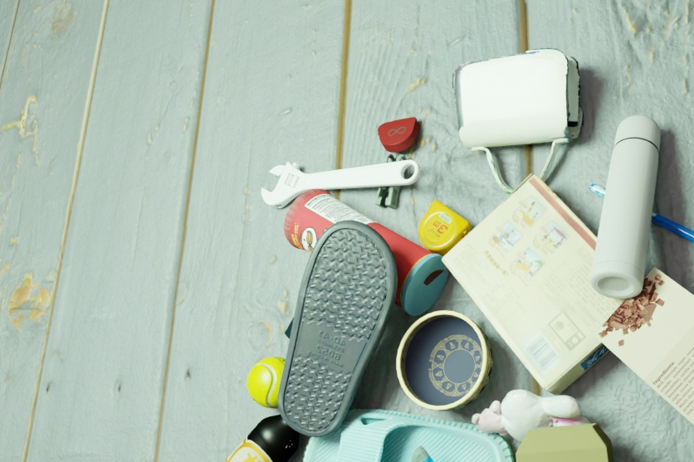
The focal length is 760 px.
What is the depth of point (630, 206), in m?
0.801
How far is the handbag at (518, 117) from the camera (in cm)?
95.0
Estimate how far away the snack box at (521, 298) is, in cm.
86.9
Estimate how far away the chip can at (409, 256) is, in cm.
97.2
